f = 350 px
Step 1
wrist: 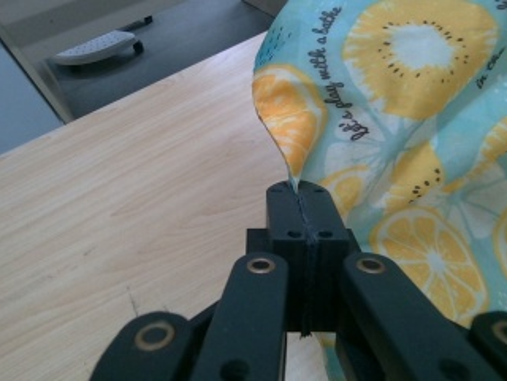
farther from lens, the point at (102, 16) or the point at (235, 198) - the point at (102, 16)
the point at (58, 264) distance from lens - 30 cm
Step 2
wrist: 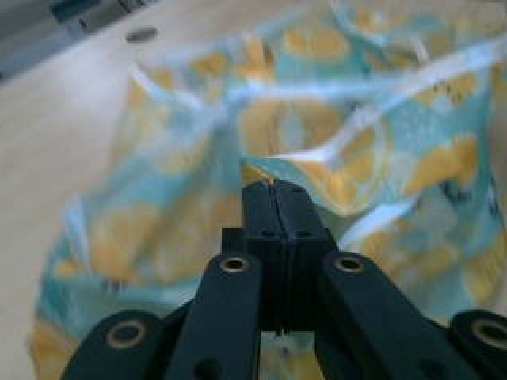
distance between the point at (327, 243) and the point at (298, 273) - 1 cm
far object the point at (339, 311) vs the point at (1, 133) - the point at (1, 133)
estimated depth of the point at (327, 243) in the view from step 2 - 8 cm
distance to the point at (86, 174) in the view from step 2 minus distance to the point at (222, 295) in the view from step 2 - 25 cm
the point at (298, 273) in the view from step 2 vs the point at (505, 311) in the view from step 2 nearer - the point at (298, 273) in the view from step 2
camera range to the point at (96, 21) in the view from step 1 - 122 cm
